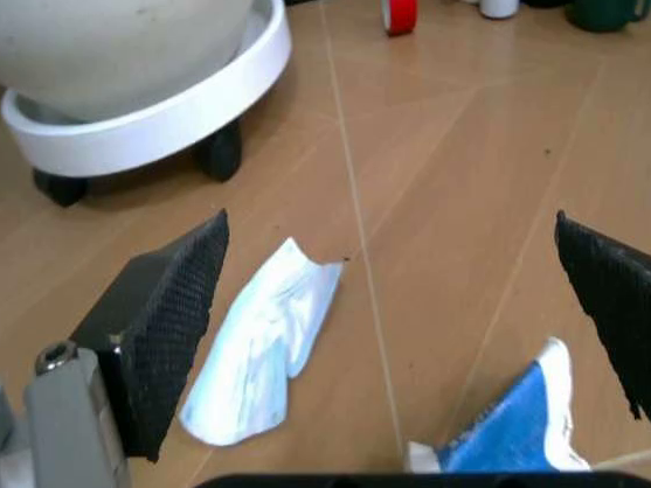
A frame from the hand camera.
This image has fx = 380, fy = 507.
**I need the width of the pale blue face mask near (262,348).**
7.7 centimetres

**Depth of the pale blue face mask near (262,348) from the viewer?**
33.2 centimetres

